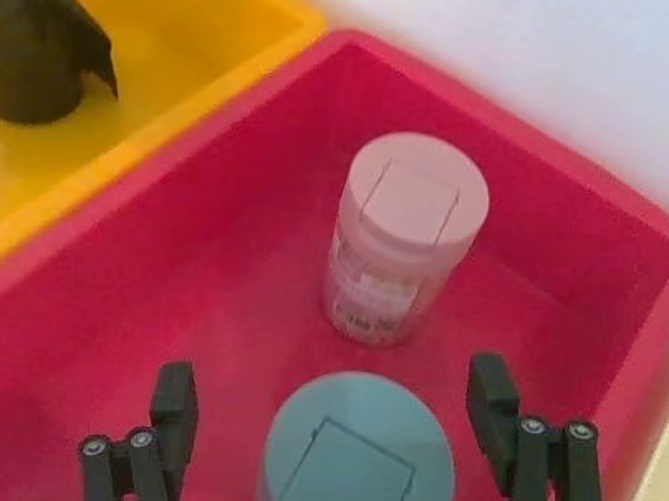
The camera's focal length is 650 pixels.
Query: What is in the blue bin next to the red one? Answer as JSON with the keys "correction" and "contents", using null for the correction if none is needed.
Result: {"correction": "The bin next to the red one is yellow, not blue.", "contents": "a black object"}
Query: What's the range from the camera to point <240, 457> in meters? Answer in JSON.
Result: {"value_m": 0.246}
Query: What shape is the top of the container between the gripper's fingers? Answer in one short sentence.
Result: Its top is round.
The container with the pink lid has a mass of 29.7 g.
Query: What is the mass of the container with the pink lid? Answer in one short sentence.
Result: Its mass is 29.7 g.
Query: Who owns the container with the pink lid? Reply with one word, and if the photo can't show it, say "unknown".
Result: Unknown
